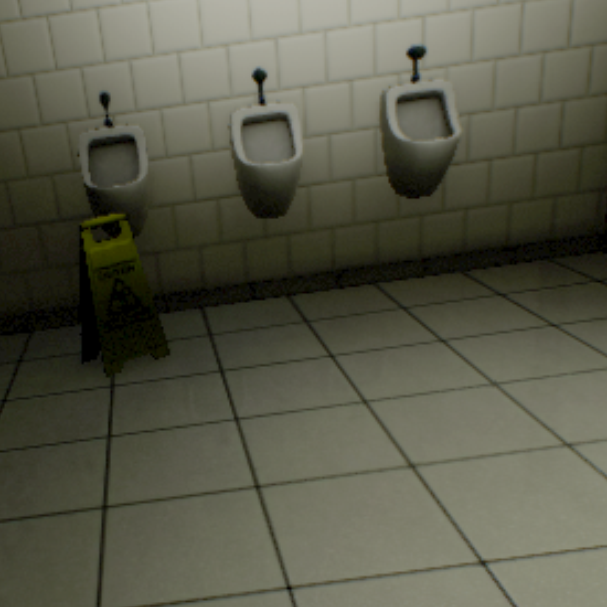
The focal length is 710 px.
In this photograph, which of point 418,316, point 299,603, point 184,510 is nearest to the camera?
point 299,603

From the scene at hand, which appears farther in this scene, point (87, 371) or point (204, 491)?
point (87, 371)

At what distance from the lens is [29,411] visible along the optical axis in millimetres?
2863

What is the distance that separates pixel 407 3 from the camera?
12.9ft

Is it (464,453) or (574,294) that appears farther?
(574,294)

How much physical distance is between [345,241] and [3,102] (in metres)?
2.00

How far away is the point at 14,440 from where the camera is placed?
103 inches

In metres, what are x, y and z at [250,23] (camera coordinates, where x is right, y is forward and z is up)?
(-0.31, 3.76, 1.38)

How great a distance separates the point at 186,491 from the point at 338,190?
230cm

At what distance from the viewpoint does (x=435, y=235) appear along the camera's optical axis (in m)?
4.32

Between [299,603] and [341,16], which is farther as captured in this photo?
[341,16]

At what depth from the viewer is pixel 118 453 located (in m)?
2.49

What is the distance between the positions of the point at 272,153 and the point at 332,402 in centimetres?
163

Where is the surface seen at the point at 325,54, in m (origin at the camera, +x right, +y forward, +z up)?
(0.07, 3.89, 1.25)

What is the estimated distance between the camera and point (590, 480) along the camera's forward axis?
2.25 meters

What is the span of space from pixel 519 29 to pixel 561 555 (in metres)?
2.99

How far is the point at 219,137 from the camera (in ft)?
12.7

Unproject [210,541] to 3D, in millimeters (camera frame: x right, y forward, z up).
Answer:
(-271, 1972, -695)

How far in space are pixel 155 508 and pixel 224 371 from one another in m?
1.09

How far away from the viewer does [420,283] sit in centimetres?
423

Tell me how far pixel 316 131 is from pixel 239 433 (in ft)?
6.50

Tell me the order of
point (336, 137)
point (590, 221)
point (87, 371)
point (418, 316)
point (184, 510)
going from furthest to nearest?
point (590, 221) → point (336, 137) → point (418, 316) → point (87, 371) → point (184, 510)

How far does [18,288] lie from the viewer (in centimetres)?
383
